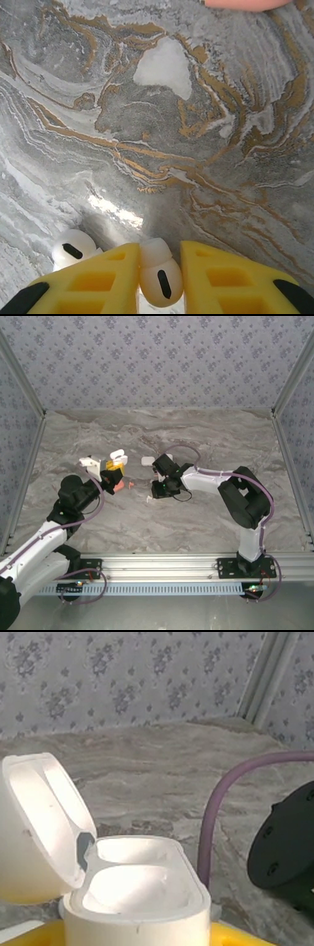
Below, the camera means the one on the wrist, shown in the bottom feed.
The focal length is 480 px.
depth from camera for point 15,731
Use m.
0.643 m
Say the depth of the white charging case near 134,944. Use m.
0.060 m
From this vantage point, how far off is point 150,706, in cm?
79.2 cm
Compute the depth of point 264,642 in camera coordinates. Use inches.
35.1 in
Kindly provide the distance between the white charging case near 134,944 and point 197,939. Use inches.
0.3 in
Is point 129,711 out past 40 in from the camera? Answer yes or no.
no
